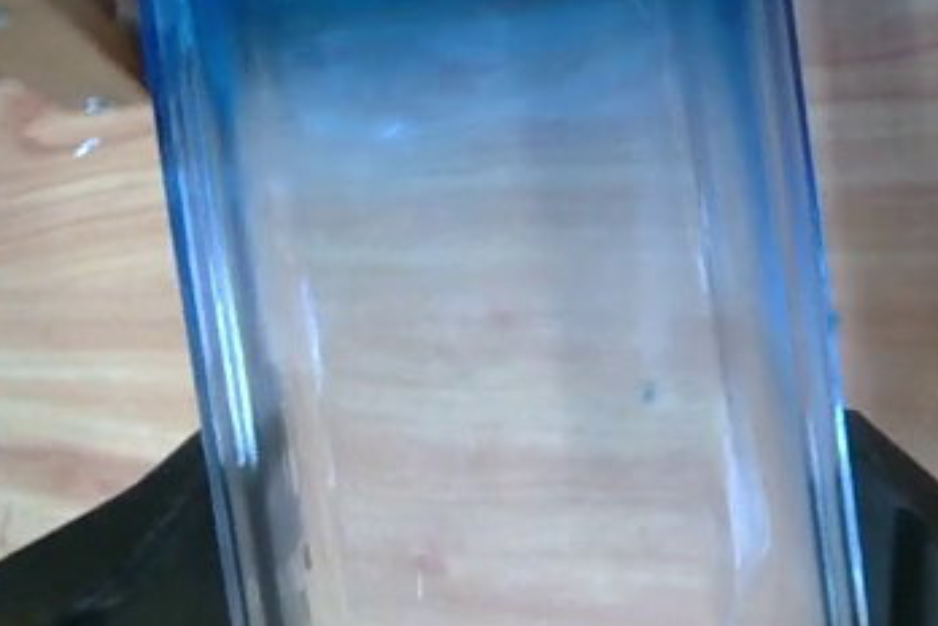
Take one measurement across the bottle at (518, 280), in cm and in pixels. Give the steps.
Physical size ≈ 5.4 cm
Edge pixels: (191, 322), (819, 242)
Apparent size = √((819 - 191)² + (322 - 242)²) = 633 px
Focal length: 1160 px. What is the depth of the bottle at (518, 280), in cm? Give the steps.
Depth = focal length × physical size / apparent size = 1160 × 5.4 / 633 = 9.9 cm
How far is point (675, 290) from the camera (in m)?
0.097
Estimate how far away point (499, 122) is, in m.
0.097
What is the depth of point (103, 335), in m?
0.296
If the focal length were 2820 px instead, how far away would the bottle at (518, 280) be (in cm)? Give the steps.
Depth = focal length × physical size / apparent size = 2820 × 5.4 / 633 = 24.1 cm
